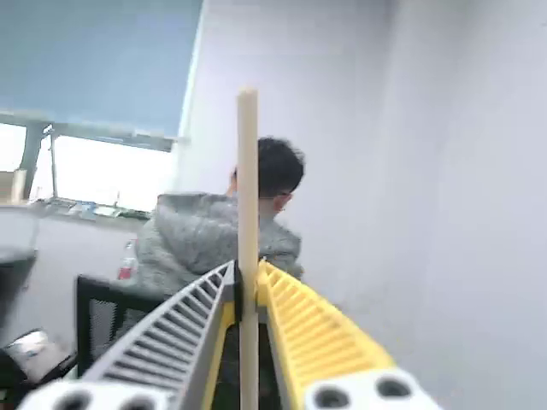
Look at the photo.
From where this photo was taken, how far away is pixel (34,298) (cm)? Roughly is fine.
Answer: 204
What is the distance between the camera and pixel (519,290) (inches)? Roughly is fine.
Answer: 40
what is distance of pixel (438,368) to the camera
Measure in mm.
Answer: 1274
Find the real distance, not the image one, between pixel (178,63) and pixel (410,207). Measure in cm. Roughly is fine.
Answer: 154
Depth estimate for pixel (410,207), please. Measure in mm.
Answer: 1555
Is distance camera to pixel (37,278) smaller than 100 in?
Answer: yep
